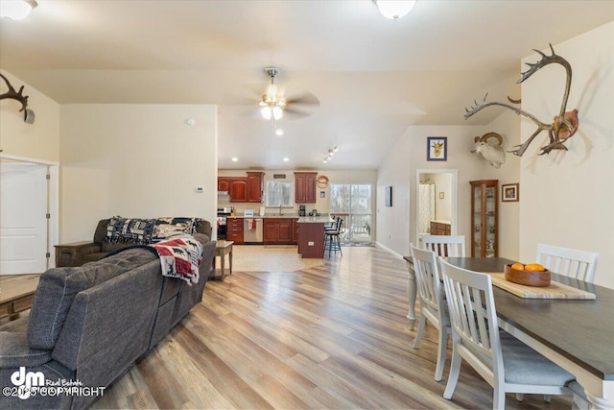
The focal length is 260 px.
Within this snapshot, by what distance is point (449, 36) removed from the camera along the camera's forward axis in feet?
8.63

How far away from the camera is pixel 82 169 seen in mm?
4527

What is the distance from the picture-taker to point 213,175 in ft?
14.9

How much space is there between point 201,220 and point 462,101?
4874 millimetres

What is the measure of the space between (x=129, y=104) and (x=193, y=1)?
313 cm

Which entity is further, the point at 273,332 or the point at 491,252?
the point at 491,252

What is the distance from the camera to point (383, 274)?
4.57 meters

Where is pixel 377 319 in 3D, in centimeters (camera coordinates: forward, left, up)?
(280, -77, -125)

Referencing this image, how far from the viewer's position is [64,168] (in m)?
4.52

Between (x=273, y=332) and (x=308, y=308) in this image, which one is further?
(x=308, y=308)

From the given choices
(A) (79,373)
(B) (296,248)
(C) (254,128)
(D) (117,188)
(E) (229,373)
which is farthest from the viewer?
(B) (296,248)

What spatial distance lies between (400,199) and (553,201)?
2.95 m

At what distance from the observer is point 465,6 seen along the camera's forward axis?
7.27ft

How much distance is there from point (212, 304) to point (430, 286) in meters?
2.56

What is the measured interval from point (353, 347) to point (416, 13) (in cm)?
304

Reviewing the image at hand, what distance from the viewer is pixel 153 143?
14.9ft

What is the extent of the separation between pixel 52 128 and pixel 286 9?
15.5 feet

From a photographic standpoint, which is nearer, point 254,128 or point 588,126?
point 588,126

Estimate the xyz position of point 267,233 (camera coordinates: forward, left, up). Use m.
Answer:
(7.78, 1.21, -0.88)

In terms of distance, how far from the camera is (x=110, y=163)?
14.9ft

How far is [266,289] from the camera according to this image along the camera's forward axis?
377 centimetres

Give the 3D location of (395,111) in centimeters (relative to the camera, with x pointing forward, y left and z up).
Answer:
(479, -166, 174)

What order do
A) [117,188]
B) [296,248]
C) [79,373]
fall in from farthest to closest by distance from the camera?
[296,248] > [117,188] > [79,373]
